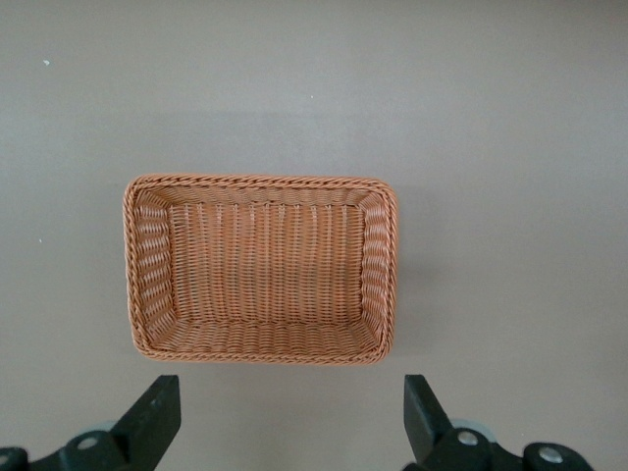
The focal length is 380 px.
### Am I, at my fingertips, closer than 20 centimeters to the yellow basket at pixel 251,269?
No

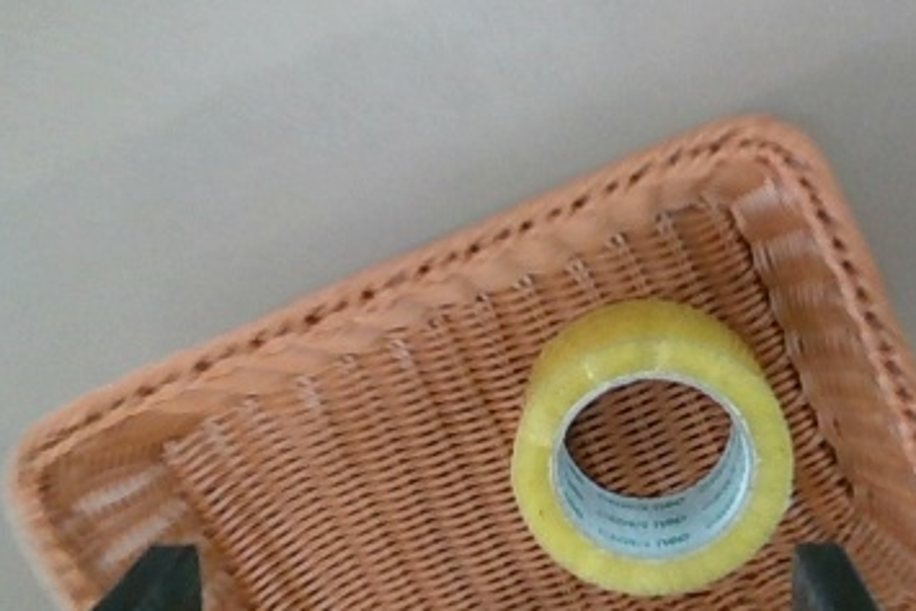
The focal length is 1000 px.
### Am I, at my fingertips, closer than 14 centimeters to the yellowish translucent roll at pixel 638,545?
No

